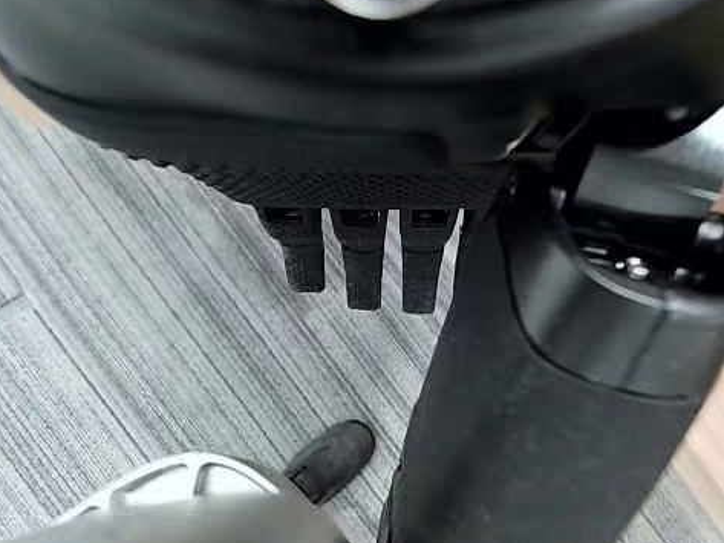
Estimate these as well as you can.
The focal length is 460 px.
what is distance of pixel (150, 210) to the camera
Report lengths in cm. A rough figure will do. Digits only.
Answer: 57
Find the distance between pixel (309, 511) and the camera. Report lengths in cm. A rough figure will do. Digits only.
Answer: 12
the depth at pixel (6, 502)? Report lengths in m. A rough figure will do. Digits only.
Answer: 0.52
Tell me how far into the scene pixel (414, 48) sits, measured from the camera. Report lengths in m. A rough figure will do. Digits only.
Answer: 0.05
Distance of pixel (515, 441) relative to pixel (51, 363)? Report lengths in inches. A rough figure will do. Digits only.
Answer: 24
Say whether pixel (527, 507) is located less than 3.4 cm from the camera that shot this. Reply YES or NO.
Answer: NO
